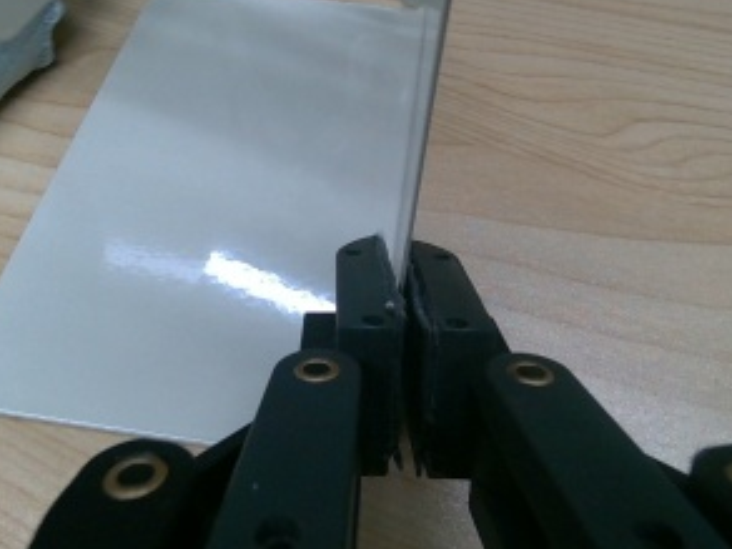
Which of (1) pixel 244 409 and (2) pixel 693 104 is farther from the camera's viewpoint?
(2) pixel 693 104

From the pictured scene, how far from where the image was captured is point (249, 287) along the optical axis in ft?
0.385

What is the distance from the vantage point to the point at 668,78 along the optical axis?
154 mm

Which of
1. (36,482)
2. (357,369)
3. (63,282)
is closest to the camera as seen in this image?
(357,369)

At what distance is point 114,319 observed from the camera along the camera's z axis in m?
0.113

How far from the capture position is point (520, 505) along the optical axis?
0.203 feet

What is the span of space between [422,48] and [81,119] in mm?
96

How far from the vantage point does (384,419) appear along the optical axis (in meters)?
0.075

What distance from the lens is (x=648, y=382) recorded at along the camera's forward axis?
0.360 ft

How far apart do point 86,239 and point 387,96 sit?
0.084 metres

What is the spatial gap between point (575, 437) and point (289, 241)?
0.265 feet

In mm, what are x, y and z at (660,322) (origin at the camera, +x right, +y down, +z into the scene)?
(62, 10, 116)

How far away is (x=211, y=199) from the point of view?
12.9 centimetres

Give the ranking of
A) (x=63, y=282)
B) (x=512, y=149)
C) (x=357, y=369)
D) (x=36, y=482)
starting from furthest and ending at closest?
(x=512, y=149)
(x=63, y=282)
(x=36, y=482)
(x=357, y=369)

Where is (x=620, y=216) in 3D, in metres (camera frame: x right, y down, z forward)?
(0.060, -0.014, 0.130)

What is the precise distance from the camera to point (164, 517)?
0.049 metres

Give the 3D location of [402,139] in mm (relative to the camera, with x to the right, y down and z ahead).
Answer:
(9, -35, 140)

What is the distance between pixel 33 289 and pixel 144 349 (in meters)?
0.031

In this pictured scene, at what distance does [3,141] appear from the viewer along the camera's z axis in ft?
0.453

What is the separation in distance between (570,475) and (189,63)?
14.7 cm

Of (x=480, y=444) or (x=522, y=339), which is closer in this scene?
(x=480, y=444)

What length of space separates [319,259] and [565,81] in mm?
89

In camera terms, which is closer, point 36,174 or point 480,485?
point 480,485
